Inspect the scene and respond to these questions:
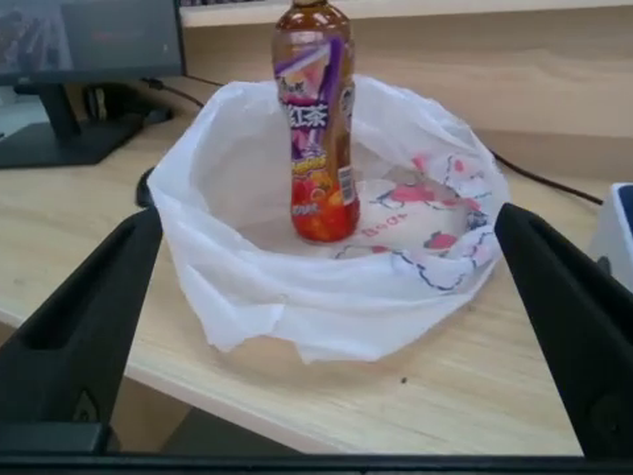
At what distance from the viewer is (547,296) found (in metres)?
0.097

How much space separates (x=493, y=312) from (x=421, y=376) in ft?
0.275

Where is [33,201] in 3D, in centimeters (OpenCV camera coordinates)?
(-36.2, -4.6, 53.5)

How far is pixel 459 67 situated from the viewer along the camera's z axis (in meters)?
0.591

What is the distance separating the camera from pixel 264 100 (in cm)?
41.8

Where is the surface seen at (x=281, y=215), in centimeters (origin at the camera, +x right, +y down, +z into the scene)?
(-3.6, -2.2, 44.3)

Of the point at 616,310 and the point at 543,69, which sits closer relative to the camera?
the point at 616,310

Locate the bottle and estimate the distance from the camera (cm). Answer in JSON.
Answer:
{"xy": [315, 132], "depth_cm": 35.0}

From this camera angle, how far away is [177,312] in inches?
13.42

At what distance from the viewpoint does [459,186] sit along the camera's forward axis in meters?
0.424

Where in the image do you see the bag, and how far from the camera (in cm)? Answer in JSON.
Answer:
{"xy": [261, 297], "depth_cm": 29.6}

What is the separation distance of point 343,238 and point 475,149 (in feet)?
0.519

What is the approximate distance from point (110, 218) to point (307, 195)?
0.812ft

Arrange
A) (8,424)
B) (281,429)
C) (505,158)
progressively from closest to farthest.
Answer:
(8,424) → (281,429) → (505,158)

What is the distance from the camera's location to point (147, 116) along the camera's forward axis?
0.776m

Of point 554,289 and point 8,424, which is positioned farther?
point 554,289

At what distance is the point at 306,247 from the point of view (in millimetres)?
400

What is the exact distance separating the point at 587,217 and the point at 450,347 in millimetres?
228

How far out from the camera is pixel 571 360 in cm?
8.9
